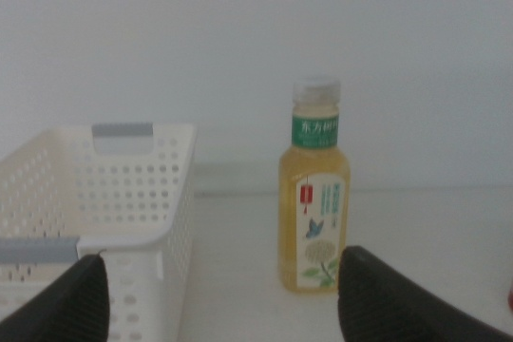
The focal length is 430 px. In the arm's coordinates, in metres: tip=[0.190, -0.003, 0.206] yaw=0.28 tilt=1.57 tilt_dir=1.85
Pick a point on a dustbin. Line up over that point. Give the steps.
Dustbin: at (57, 228)
Going straight down, the gripper lands: below the picture
Gap right in the picture ≈ -0.192 m
Gap up in the picture ≈ 0.360 m
Picture right, in the arm's axes = (cos(yaw), sin(yaw)) = (cos(0.28), sin(0.28)) = (0.961, 0.276)
Picture up, in the arm's axes = (-sin(yaw), cos(yaw)) = (-0.276, 0.961)
Move = gap right · picture right + gap up · picture up = -0.192 · (0.961, 0.276) + 0.360 · (-0.276, 0.961) = (-0.284, 0.293) m
Goal = tip + move = (0.190, -0.003) + (-0.284, 0.293) = (-0.094, 0.290) m
Distance to move = √((-0.284)² + 0.293²) = 0.408 m
Lined up before the move (within 0.02 m)? 0.408 ≥ 0.02, so no
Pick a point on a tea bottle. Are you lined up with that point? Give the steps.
Tea bottle: at (314, 190)
Going straight down, the gripper lands: below the picture
Gap right in the picture ≈ 0.086 m
Gap up in the picture ≈ 0.243 m
Picture right, in the arm's axes = (cos(yaw), sin(yaw)) = (cos(0.28), sin(0.28)) = (0.961, 0.276)
Picture up, in the arm's axes = (-sin(yaw), cos(yaw)) = (-0.276, 0.961)
Move = gap right · picture right + gap up · picture up = 0.086 · (0.961, 0.276) + 0.243 · (-0.276, 0.961) = (0.016, 0.257) m
Goal = tip + move = (0.190, -0.003) + (0.016, 0.257) = (0.206, 0.254) m
Distance to move = √(0.016² + 0.257²) = 0.257 m
Lined up (within 0.02 m)? 0.257 ≥ 0.02, so no
